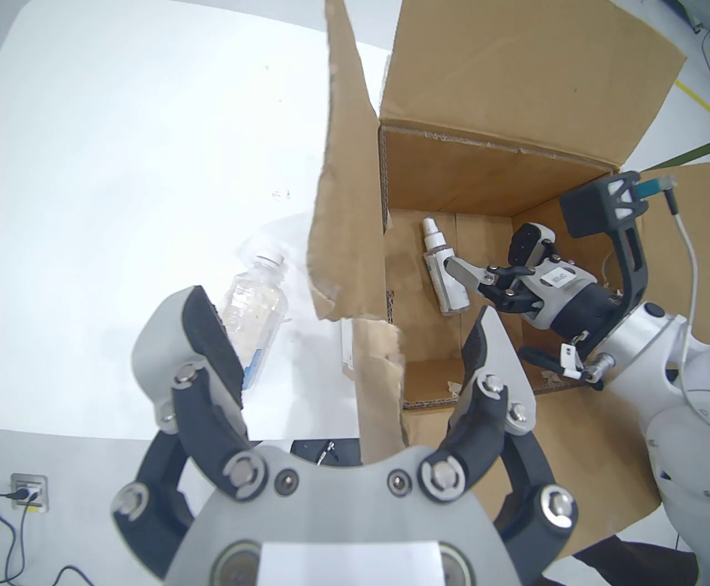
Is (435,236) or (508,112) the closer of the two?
(508,112)

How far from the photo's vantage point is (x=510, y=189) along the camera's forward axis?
0.340 m

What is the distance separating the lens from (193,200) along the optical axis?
324 millimetres

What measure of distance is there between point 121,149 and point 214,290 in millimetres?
209

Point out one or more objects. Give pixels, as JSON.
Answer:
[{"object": "spray bottle", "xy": [441, 273]}, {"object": "box", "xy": [355, 193]}, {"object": "clear plastic bottle", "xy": [252, 311]}]

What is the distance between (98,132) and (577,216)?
507mm

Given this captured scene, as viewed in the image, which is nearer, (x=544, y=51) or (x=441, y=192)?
(x=544, y=51)

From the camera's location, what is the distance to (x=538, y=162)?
0.921ft

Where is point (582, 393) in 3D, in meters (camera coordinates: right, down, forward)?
(0.218, 0.091, 0.230)

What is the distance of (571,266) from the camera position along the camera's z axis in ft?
0.834

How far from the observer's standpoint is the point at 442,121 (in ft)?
0.791

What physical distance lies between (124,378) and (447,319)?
0.417 m

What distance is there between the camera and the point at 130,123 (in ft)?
1.024

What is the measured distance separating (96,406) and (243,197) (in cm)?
29.9

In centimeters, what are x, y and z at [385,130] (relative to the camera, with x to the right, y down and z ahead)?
(3.7, -15.1, 23.9)

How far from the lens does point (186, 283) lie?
315mm

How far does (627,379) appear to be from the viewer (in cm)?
18.4
